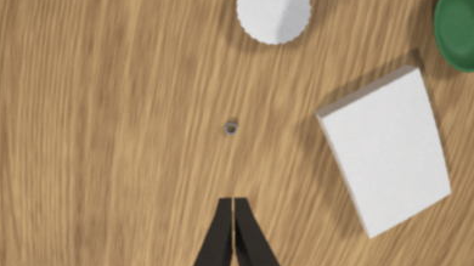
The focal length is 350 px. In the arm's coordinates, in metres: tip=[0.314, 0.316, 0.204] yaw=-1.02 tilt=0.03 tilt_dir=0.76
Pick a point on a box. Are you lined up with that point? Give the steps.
Box: at (387, 148)
Going straight down, the gripper lands at: (230, 142)
Gap right in the image ≈ 0.130 m
Gap up in the image ≈ 0.000 m
Image right, in the arm's axes = (cos(yaw), sin(yaw)) = (cos(-1.02), sin(-1.02)) = (0.523, -0.852)
Image up, in the arm's axes = (-sin(yaw), cos(yaw)) = (0.852, 0.523)
Move = gap right · image right + gap up · image up = 0.130 · (0.523, -0.852) + 0.000 · (0.852, 0.523) = (0.068, -0.111) m
Target = tip + move = (0.314, 0.316) + (0.068, -0.111) = (0.382, 0.205) m
Distance to move = √(0.068² + (-0.111)²) = 0.130 m
Lined up (within 0.02 m)? 0.130 ≥ 0.02, so no
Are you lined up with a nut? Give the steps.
Nut: at (233, 124)
Going straight down, the gripper lands at: (230, 142)
Gap right in the image ≈ 0.003 m
Gap up in the image ≈ 0.017 m
Image right, in the arm's axes = (cos(yaw), sin(yaw)) = (cos(-1.02), sin(-1.02)) = (0.523, -0.852)
Image up, in the arm's axes = (-sin(yaw), cos(yaw)) = (0.852, 0.523)
Move = gap right · image right + gap up · image up = 0.003 · (0.523, -0.852) + 0.017 · (0.852, 0.523) = (0.016, 0.006) m
Target = tip + move = (0.314, 0.316) + (0.016, 0.006) = (0.330, 0.322) m
Distance to move = √(0.016² + 0.006²) = 0.017 m
Lined up (within 0.02 m)? 0.017 < 0.02, so yes
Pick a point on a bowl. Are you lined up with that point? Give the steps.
Bowl: at (467, 27)
Going straight down, the gripper lands at: (230, 142)
Gap right in the image ≈ 0.217 m
Gap up in the image ≈ 0.107 m
Image right, in the arm's axes = (cos(yaw), sin(yaw)) = (cos(-1.02), sin(-1.02)) = (0.523, -0.852)
Image up, in the arm's axes = (-sin(yaw), cos(yaw)) = (0.852, 0.523)
Move = gap right · image right + gap up · image up = 0.217 · (0.523, -0.852) + 0.107 · (0.852, 0.523) = (0.205, -0.129) m
Target = tip + move = (0.314, 0.316) + (0.205, -0.129) = (0.519, 0.187) m
Distance to move = √(0.205² + (-0.129)²) = 0.242 m
Lined up (within 0.02 m)? 0.242 ≥ 0.02, so no
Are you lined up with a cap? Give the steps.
Cap: at (274, 7)
Going straight down, the gripper lands at: (230, 142)
Gap right in the image ≈ 0.034 m
Gap up in the image ≈ 0.109 m
Image right, in the arm's axes = (cos(yaw), sin(yaw)) = (cos(-1.02), sin(-1.02)) = (0.523, -0.852)
Image up, in the arm's axes = (-sin(yaw), cos(yaw)) = (0.852, 0.523)
Move = gap right · image right + gap up · image up = 0.034 · (0.523, -0.852) + 0.109 · (0.852, 0.523) = (0.111, 0.028) m
Target = tip + move = (0.314, 0.316) + (0.111, 0.028) = (0.425, 0.344) m
Distance to move = √(0.111² + 0.028²) = 0.114 m
Lined up (within 0.02 m)? 0.114 ≥ 0.02, so no
